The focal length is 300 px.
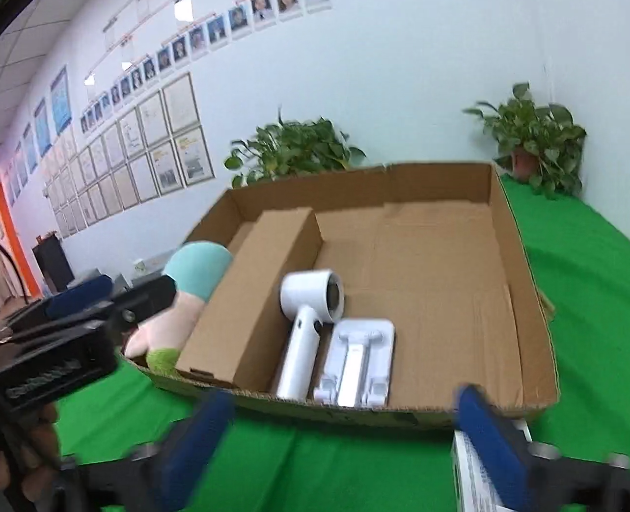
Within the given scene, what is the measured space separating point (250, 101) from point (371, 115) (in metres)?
0.619

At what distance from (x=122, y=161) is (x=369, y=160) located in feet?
6.081

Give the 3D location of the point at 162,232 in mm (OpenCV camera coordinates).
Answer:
(-1096, -197, 1976)

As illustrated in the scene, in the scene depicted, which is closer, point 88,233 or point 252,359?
point 252,359

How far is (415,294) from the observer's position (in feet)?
1.132

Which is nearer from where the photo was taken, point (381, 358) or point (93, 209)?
point (381, 358)

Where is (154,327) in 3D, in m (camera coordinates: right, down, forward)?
(-0.188, 0.076, 0.308)

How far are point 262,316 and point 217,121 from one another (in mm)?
1501

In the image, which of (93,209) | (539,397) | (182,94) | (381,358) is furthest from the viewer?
(93,209)

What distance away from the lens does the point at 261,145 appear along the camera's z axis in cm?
126.1

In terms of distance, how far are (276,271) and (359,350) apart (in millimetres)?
133

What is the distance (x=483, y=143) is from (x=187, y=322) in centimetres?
120.1

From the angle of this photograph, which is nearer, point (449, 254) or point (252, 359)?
point (252, 359)

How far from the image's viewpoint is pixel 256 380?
288mm

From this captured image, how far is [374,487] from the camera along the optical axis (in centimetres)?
20.4

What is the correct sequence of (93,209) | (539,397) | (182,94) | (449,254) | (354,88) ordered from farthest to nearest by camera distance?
(93,209) > (182,94) > (354,88) > (449,254) > (539,397)

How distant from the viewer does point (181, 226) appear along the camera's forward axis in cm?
187.5

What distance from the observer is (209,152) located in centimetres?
158.2

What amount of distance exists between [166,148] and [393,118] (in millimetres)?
1385

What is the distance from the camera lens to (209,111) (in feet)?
4.844

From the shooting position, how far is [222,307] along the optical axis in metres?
0.333

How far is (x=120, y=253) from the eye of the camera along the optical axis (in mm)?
2314

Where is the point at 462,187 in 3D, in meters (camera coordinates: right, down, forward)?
(0.241, -0.120, 0.453)
